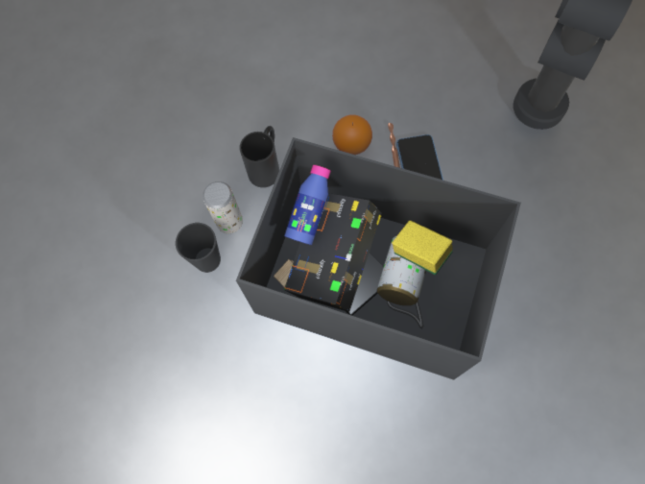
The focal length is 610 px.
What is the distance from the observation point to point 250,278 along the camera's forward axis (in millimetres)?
1001

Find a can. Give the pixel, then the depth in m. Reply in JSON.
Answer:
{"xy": [400, 280], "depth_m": 1.044}

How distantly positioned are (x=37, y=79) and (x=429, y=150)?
86.1cm

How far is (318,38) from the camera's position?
4.393ft

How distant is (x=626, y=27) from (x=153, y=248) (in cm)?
110.4

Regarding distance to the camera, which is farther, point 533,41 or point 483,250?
point 533,41

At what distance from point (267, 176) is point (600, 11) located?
2.055 feet

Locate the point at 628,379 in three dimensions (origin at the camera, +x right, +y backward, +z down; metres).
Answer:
(0.536, -1.078, 0.242)

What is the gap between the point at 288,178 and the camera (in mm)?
1049

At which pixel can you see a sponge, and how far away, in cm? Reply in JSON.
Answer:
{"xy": [422, 247], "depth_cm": 102.0}

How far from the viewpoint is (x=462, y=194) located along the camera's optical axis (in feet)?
3.246

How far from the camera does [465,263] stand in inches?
45.42

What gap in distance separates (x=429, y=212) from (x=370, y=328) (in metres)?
0.278

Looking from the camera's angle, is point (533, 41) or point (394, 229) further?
point (533, 41)

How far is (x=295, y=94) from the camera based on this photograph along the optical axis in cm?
129.2

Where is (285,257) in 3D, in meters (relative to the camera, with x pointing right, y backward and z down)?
(-0.071, -1.166, 0.030)

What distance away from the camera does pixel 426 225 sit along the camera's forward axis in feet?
3.772

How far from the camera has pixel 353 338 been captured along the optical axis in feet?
3.405

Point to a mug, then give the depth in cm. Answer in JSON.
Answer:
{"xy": [258, 151], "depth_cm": 120.5}
